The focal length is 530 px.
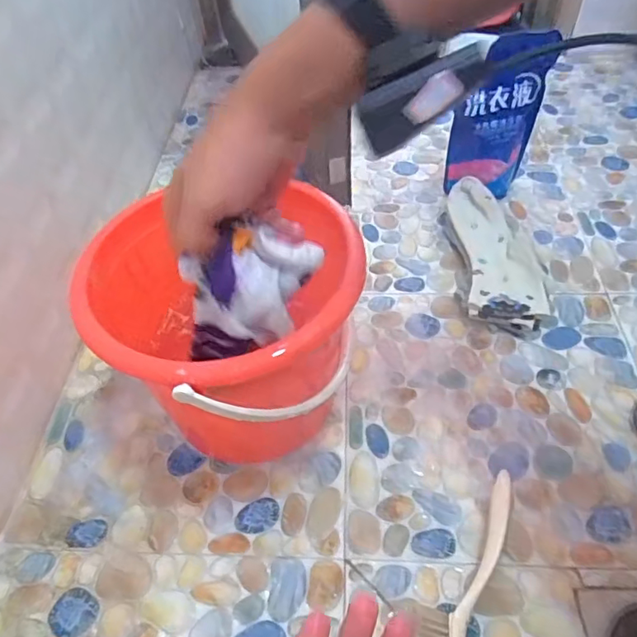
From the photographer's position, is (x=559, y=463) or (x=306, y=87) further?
(x=559, y=463)

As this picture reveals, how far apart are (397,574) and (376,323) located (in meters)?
0.264

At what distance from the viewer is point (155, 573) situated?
436mm

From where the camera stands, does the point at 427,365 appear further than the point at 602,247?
No

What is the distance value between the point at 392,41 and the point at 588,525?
412 mm

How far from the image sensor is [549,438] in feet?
1.623

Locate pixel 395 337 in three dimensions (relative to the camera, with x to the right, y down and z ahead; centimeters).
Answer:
(8.5, 2.0, 58.4)

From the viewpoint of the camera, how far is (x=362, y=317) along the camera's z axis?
609 mm

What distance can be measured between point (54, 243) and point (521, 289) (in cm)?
49.5

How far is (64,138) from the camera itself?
0.565 m

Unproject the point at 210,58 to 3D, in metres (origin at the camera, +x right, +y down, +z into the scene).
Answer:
(-0.223, -0.537, 1.097)

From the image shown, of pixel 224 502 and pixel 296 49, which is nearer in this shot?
pixel 296 49

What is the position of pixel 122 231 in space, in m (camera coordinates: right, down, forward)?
(-0.162, -0.072, 0.440)

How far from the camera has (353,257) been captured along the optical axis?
1.290 feet

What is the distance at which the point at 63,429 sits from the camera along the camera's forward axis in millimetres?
543

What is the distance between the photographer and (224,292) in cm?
31.8

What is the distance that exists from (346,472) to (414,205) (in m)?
0.405

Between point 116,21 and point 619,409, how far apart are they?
2.489ft

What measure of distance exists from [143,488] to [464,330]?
36.7cm

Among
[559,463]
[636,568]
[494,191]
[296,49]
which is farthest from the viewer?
[494,191]

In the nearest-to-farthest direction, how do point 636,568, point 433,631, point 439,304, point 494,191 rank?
point 433,631
point 636,568
point 439,304
point 494,191

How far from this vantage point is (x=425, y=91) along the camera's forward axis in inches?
10.37

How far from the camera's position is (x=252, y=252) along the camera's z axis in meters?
0.331
